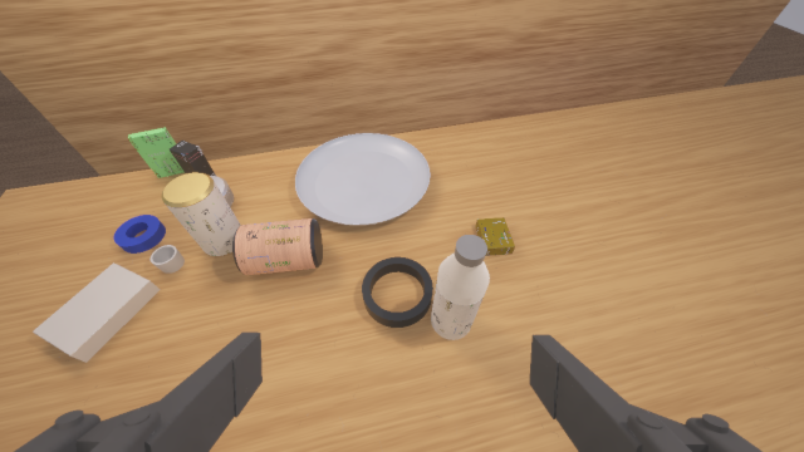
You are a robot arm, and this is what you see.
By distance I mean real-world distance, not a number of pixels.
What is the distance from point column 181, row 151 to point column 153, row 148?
2.8 in
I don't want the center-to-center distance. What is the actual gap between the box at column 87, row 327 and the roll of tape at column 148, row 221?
1.4 in
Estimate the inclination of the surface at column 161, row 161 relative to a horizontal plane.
90°
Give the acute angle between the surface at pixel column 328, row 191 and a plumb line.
90°
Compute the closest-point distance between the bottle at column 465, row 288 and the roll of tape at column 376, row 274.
0.2 in
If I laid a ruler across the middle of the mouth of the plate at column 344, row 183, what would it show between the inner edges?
9.5 in
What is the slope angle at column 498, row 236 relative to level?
0°
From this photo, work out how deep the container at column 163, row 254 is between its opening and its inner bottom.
0.8 in
